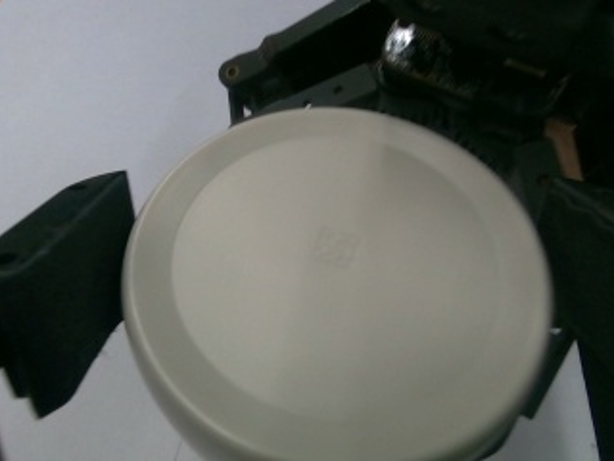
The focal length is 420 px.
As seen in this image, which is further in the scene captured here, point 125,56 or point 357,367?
point 125,56

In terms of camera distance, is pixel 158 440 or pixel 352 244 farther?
pixel 158 440

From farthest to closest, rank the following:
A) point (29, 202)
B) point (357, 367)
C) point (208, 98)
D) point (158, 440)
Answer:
point (208, 98) > point (29, 202) > point (158, 440) > point (357, 367)

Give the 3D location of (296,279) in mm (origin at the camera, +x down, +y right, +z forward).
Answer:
(9, -2, 73)

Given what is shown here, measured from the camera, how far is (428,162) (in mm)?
87

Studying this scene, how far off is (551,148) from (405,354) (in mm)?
86

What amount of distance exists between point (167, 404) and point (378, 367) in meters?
0.033

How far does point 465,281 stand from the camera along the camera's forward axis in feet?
0.239

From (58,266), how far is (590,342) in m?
0.093

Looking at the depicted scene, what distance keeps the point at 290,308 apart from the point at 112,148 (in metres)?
0.283

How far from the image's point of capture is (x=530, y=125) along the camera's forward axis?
0.377ft

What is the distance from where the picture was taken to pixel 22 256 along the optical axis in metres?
0.062

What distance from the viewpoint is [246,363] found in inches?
2.58

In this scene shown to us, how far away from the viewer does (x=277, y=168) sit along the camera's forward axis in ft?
0.280

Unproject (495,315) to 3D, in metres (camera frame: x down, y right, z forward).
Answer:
(0.014, 0.031, 0.069)

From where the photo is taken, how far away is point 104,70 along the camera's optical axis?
1.168ft

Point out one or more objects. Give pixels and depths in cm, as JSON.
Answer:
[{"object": "lid", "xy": [338, 279], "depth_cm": 7.3}]

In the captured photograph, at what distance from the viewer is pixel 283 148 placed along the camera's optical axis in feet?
0.287
